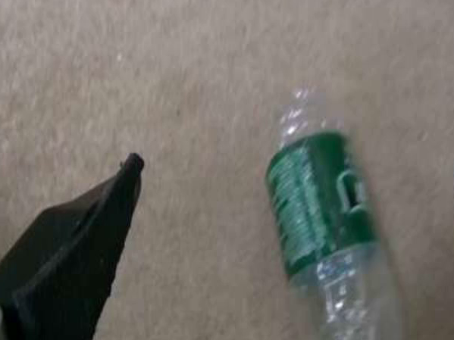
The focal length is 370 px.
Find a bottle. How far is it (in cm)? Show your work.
Pixel: (345, 295)
Edges: (284, 265), (379, 244)
Size in the image = √((379 - 284)² + (265 - 244)²) = 97 px
Real size ≈ 5.1 cm
Depth = focal length × real size / size in the image = 370 × 5.1 / 97 = 19.5 cm
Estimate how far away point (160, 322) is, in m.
0.232
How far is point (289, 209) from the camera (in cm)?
19.5
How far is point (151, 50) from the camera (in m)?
0.312
